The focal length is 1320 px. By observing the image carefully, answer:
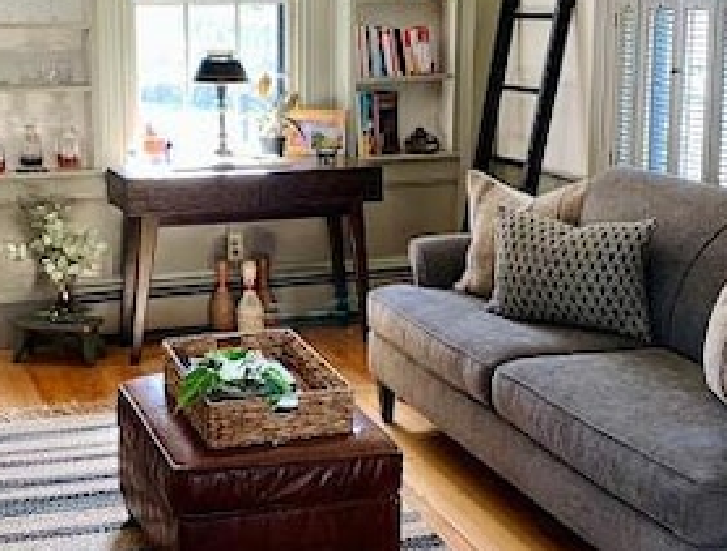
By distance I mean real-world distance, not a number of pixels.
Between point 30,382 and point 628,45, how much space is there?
101 inches

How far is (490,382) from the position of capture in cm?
367

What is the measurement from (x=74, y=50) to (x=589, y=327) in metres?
2.61

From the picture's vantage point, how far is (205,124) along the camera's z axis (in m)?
5.70

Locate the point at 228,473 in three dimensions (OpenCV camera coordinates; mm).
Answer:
(-311, 456, 3033)

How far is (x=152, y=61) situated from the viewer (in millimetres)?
5578

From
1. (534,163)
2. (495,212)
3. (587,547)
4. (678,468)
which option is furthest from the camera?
(534,163)

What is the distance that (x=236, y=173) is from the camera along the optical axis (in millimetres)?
5220

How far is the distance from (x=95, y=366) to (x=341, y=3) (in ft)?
6.22

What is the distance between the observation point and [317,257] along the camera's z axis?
599cm

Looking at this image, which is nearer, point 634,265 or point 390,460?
point 390,460

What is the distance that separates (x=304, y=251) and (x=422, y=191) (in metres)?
0.60

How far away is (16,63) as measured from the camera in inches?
211

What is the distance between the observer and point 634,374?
3504 mm

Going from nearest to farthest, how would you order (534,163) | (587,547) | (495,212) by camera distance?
(587,547) → (495,212) → (534,163)

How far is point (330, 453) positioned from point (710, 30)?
2.16m

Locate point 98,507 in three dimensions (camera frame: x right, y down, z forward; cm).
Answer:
(-77, 67, 378)

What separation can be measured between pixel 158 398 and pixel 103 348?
1.97 m

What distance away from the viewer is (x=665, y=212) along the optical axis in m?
4.08

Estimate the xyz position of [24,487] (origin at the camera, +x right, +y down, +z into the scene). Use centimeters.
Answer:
(-102, 64, 392)

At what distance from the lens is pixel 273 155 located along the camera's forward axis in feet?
18.8

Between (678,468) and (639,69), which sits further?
(639,69)
